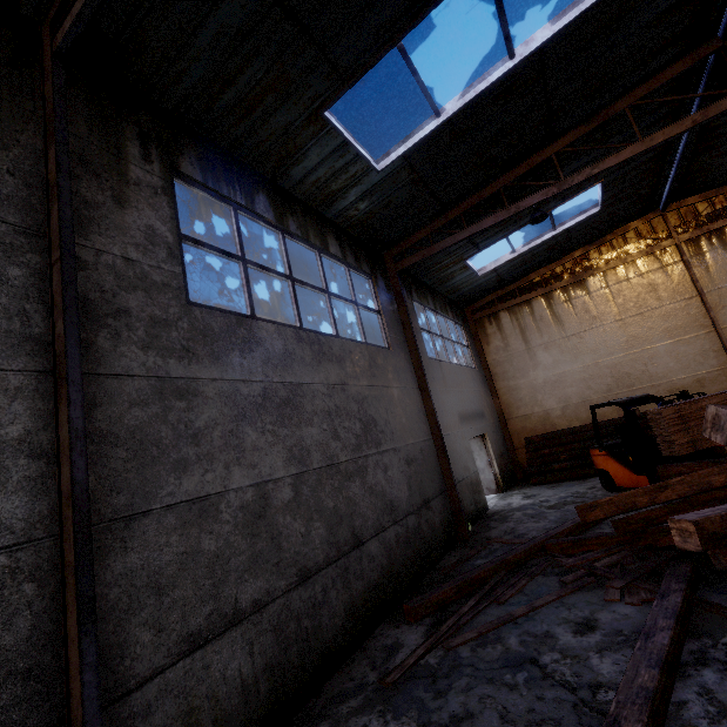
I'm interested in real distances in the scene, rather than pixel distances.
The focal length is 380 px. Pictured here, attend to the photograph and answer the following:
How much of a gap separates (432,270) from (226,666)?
1176 cm

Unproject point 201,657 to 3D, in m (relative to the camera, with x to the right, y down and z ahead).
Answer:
(-1.52, 2.76, 3.55)

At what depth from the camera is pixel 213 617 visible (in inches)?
148

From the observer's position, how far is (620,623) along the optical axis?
4.46 meters

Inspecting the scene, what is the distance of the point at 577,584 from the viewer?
217 inches

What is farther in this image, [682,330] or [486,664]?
[682,330]

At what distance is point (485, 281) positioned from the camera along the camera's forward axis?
608 inches

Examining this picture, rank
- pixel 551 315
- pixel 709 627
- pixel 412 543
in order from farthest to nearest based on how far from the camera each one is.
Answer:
pixel 551 315 > pixel 412 543 > pixel 709 627

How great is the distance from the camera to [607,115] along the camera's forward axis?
27.0ft

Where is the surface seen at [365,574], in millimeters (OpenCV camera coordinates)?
(38, 3292, 5882)

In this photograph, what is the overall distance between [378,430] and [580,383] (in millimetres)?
11390

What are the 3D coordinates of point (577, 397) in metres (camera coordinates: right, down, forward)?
(8.64, 1.37, 15.23)

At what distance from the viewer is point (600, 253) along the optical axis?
15163mm

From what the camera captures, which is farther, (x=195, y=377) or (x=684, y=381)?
(x=684, y=381)

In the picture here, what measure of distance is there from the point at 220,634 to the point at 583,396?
15.4 metres

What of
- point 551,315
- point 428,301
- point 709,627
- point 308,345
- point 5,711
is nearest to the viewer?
point 5,711

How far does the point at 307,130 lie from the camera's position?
643 centimetres

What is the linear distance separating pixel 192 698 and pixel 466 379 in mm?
12389

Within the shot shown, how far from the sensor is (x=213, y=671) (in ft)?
11.8

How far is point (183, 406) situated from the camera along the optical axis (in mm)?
4183

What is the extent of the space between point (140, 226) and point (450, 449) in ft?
29.3

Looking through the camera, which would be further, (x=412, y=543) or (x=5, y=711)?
(x=412, y=543)

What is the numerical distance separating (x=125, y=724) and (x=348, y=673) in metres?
2.67
